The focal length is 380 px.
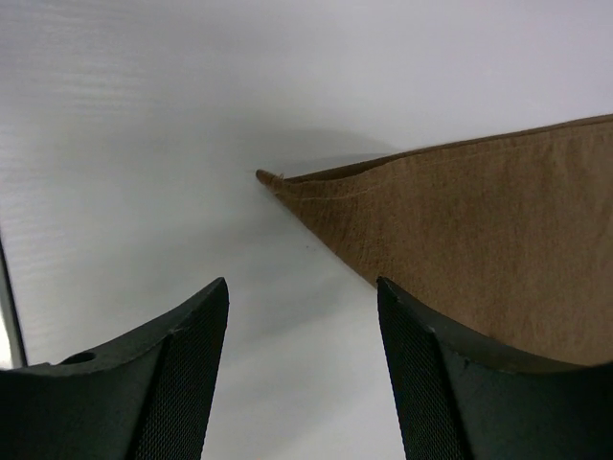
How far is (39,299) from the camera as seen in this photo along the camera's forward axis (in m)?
0.139

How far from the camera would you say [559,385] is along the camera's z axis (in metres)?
0.044

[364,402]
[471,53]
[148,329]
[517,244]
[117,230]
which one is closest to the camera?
[148,329]

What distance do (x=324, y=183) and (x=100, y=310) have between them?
0.113 meters

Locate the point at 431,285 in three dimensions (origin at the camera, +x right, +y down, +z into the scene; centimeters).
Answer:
(7.7, 3.3, 22.8)

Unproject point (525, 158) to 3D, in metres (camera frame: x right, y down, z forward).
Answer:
(0.167, -0.055, 0.282)

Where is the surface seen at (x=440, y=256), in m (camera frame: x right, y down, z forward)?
(0.085, 0.016, 0.236)

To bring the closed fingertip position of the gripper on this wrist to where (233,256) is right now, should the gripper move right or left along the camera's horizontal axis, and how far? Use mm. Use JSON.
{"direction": "left", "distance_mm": 31}

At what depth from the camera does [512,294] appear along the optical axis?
28.5cm

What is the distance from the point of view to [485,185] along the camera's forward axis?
260 mm

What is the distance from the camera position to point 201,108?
6.47 inches

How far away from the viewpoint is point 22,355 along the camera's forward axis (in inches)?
5.42

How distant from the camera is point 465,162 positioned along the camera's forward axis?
248mm

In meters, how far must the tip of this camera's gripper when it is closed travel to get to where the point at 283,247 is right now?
0.041

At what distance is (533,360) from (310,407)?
15.4 cm

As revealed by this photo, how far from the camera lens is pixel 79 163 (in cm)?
14.3

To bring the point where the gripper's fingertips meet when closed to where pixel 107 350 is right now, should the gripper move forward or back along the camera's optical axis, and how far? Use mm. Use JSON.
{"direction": "back", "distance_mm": 69}

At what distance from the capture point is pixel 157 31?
0.154 meters

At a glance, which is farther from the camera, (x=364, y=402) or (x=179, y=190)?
(x=364, y=402)

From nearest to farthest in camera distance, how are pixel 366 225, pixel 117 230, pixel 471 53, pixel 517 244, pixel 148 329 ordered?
pixel 148 329
pixel 117 230
pixel 366 225
pixel 471 53
pixel 517 244

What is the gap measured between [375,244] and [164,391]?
0.462 ft

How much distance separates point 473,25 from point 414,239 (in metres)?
0.152

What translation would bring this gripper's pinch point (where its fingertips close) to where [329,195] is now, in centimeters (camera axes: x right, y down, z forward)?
(1.4, -3.9, 3.8)

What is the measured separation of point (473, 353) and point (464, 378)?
0.42 inches

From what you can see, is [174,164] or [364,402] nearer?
[174,164]

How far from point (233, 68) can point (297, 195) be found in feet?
0.213

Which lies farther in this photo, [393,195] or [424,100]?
[424,100]
